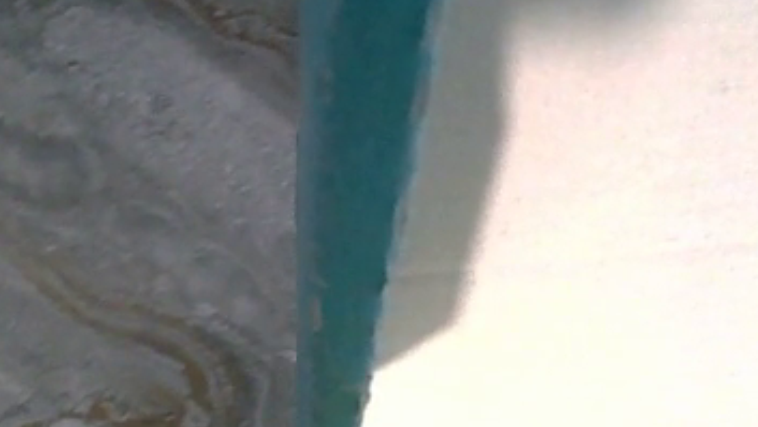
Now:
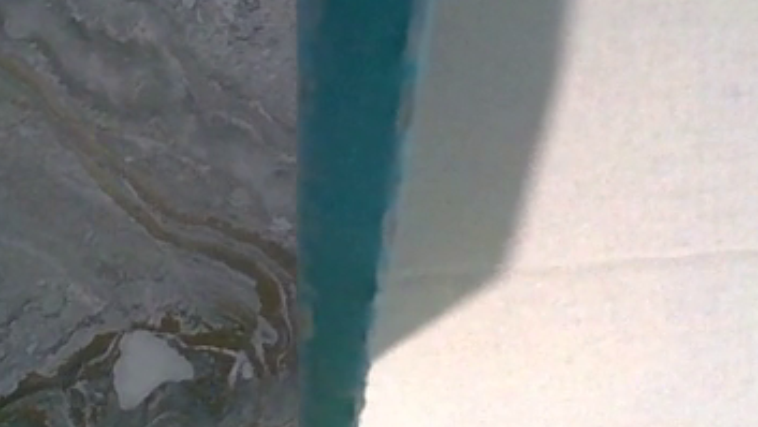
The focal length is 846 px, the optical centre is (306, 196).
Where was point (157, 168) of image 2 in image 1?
[80, 256]
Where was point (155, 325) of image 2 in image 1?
[83, 412]
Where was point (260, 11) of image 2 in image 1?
[174, 108]
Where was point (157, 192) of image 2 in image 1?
[80, 279]
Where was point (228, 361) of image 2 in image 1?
out of view
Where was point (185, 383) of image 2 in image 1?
out of view
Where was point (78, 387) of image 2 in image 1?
out of view
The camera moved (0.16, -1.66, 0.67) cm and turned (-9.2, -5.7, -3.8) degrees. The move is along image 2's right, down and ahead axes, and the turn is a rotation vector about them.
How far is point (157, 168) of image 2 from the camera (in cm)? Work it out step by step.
Same point in image 1: (80, 256)
Lens distortion: small
With the camera's turn undone = (80, 256) rotated by (9.2, 5.7, 3.8) degrees = (169, 108)
Parallax in y = 108 - 168 = -60 px
Pixels from centre = 108 - 196 = -88 px
Depth = (focal length * move down - pixels from centre * move ahead) / parallax = (846 * (-1.66) - (-88) * 0.67) / (-60) = (-1404.36 - (-58.96)) / (-60) = -1345.4 / (-60) = 22.4 cm
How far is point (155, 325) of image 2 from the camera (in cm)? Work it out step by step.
Same point in image 1: (83, 412)
Lens distortion: small
With the camera's turn undone = (83, 412) rotated by (9.2, 5.7, 3.8) degrees = (167, 257)
Parallax in y = 257 - 325 = -68 px
Pixels from centre = 257 - 196 = 61 px
Depth = (focal length * move down - pixels from centre * move ahead) / parallax = (846 * (-1.66) - 61 * 0.67) / (-68) = (-1404.36 - 40.87) / (-68) = -1445.23 / (-68) = 21.3 cm
